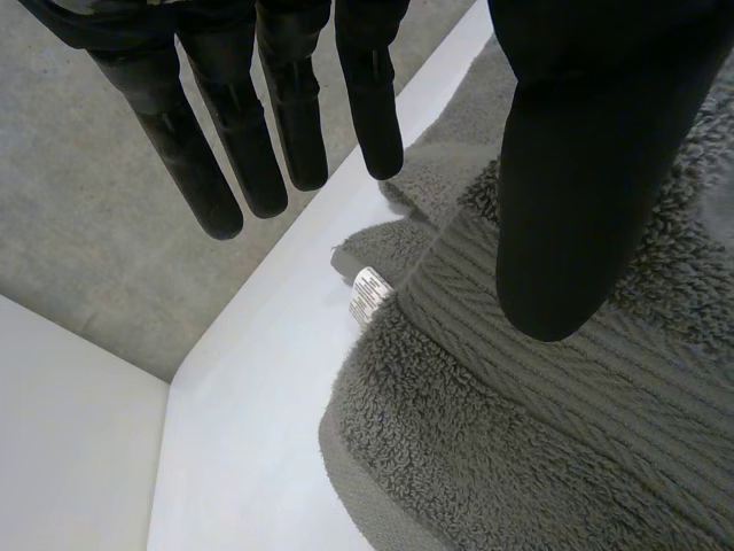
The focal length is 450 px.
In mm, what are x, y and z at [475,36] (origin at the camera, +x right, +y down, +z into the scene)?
(144, -326, 599)

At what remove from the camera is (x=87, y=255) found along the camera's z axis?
0.599 meters

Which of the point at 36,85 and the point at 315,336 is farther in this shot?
the point at 36,85

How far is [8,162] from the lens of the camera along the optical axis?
0.542 m

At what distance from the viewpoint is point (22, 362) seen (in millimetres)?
490

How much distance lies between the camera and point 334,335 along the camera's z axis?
1.171ft

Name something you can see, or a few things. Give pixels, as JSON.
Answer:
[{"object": "small white label", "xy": [367, 295]}]

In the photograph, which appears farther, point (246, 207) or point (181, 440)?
point (246, 207)

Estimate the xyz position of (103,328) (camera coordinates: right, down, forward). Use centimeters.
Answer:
(-37.4, 7.0, 63.2)

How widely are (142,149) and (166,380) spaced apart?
0.335 m

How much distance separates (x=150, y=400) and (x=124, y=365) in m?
0.072

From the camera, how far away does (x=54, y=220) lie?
57.5 centimetres

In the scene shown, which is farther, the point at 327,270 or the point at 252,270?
the point at 252,270

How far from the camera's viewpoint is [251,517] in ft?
0.978

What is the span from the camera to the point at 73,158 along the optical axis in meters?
0.563

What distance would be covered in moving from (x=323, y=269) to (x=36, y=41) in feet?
1.426

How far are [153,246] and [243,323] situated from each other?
0.620 feet

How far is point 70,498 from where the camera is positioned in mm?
383
